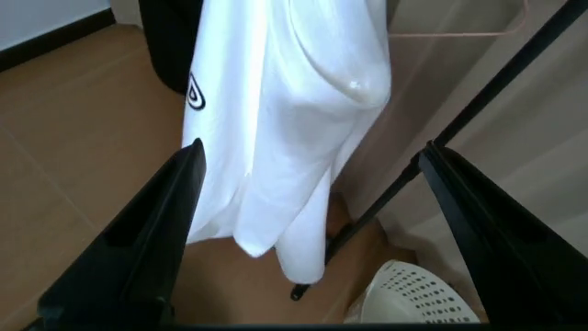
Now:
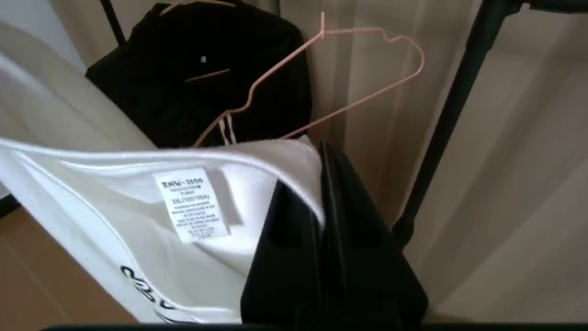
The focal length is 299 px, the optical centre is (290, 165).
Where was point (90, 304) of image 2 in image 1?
[86, 186]
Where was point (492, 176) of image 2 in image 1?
[504, 128]
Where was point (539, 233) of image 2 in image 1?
[525, 184]
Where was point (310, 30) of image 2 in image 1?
out of view
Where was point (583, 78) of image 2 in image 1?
out of view
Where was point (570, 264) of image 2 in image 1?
[538, 212]
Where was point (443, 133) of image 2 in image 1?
[510, 77]
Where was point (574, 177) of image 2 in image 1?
[581, 140]
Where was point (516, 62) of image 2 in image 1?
[580, 18]
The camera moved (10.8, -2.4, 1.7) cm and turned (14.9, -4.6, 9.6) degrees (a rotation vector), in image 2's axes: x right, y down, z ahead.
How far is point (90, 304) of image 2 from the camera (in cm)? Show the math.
Match in image 1: (86, 186)
Lens distortion: small
Without the rotation = (86, 186) rotated by (-14.9, 4.6, -9.6) degrees = (120, 297)
Parallax in x = 120 - 90 = 30 px
Pixels from centre = 120 - 290 = -170 px
Depth = (focal length × move right - pixels from centre × move ahead) / parallax = (299 × 10.8 - (-170) × 1.7) / 30 = (3229.2 - (-289)) / 30 = 3518.2 / 30 = 117.3 cm
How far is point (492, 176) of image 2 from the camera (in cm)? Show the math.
Match in image 1: (504, 128)
Lens distortion: small
Without the rotation = (504, 128) rotated by (-14.9, 4.6, -9.6) degrees = (536, 167)
Parallax in x = 536 - 492 = 44 px
Pixels from centre = 536 - 290 = 246 px
Depth = (focal length × move right - pixels from centre × move ahead) / parallax = (299 × 10.8 - 246 × 1.7) / 44 = (3229.2 - 418.2) / 44 = 2811 / 44 = 63.9 cm
